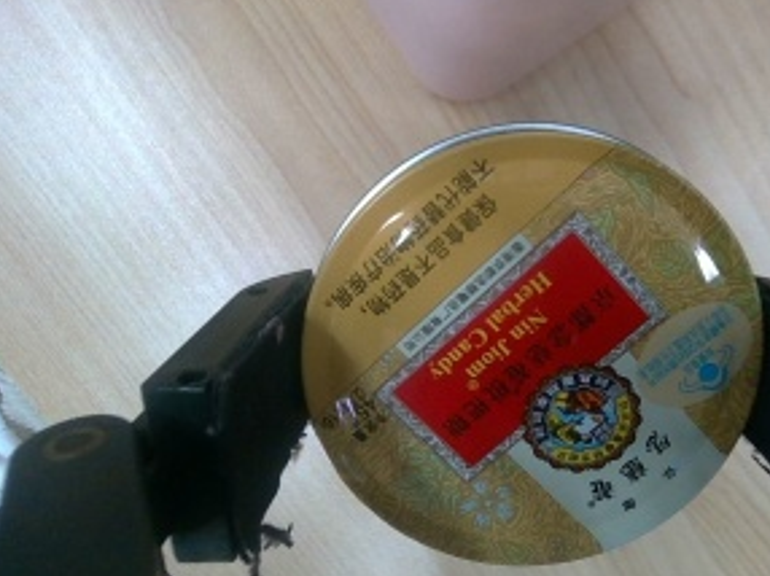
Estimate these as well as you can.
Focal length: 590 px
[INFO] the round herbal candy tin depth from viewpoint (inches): 3
